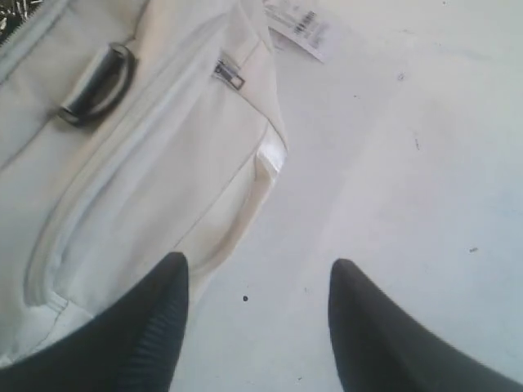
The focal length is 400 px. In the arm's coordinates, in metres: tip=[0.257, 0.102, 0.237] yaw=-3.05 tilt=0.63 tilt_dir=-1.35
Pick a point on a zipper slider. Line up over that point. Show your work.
Zipper slider: at (225, 69)
Going straight down, the gripper lands at: (278, 288)
Error right in the image ≈ -0.043 m
Error up in the image ≈ 0.176 m
Image right, in the arm's axes = (cos(yaw), sin(yaw)) = (cos(-3.05), sin(-3.05)) = (-0.996, -0.091)
Image up, in the arm's axes = (-sin(yaw), cos(yaw)) = (0.091, -0.996)
Move = error right × image right + error up × image up = -0.043 × (-0.996, -0.091) + 0.176 × (0.091, -0.996) = (0.059, -0.171) m
New position = tip + move = (0.257, 0.102) + (0.059, -0.171) = (0.316, -0.069) m
Length of the move = √(0.059² + (-0.171)²) = 0.181 m
Lined up already (within 0.02 m)? 0.181 ≥ 0.02, so no
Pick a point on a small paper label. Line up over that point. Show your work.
Small paper label: at (307, 24)
Going straight down, the gripper lands at: (278, 288)
Error right in the image ≈ 0.029 m
Error up in the image ≈ 0.263 m
Image right, in the arm's axes = (cos(yaw), sin(yaw)) = (cos(-3.05), sin(-3.05)) = (-0.996, -0.091)
Image up, in the arm's axes = (-sin(yaw), cos(yaw)) = (0.091, -0.996)
Move = error right × image right + error up × image up = 0.029 × (-0.996, -0.091) + 0.263 × (0.091, -0.996) = (-0.005, -0.265) m
New position = tip + move = (0.257, 0.102) + (-0.005, -0.265) = (0.252, -0.163) m
Length of the move = √((-0.005)² + (-0.265)²) = 0.265 m
Lined up already (within 0.02 m)? 0.265 ≥ 0.02, so no
